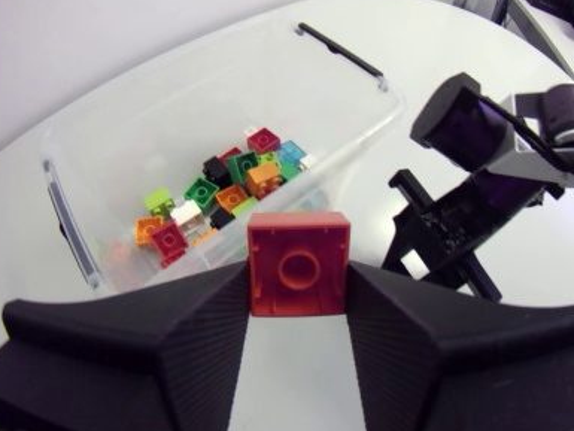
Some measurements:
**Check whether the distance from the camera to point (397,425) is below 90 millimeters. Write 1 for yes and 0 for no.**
1

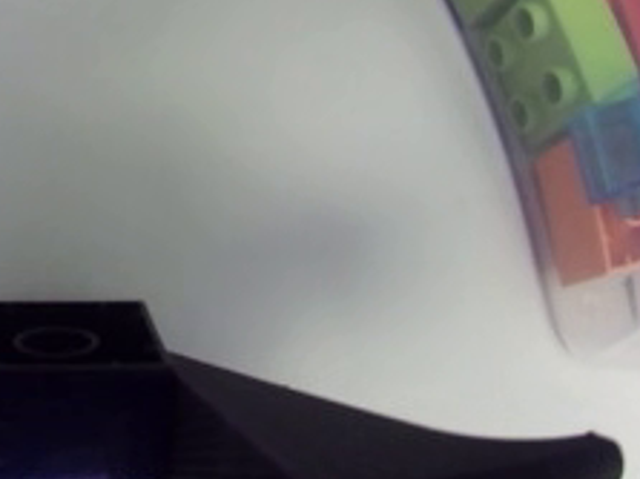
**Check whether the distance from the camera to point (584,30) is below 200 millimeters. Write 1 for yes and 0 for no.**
1

